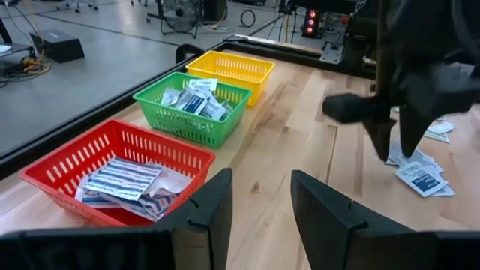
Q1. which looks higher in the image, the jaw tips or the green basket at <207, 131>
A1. The green basket at <207, 131>

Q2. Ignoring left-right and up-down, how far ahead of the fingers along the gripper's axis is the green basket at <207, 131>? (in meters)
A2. ~0.226 meters

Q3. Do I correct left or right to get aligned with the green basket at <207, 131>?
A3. Left

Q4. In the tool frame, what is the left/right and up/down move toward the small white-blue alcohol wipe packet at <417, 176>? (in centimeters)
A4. Right 23.7 centimeters / down 11.3 centimeters

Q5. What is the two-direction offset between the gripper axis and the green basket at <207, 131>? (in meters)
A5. Left 0.059 meters / down 0.053 meters

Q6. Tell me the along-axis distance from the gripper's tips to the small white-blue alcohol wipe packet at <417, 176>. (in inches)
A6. ~8.1 inches

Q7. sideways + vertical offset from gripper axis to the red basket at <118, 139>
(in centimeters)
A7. Left 16.9 centimeters / down 5.4 centimeters

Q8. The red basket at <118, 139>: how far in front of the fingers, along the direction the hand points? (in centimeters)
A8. ~19.3 centimeters

